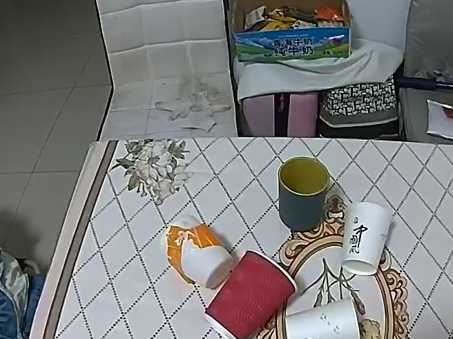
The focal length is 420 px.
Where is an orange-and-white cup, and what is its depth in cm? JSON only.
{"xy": [195, 253], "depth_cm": 55.9}
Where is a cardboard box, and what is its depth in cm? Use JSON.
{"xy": [303, 41], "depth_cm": 111.1}
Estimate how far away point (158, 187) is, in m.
0.70
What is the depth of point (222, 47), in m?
1.24
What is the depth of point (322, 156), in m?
0.73
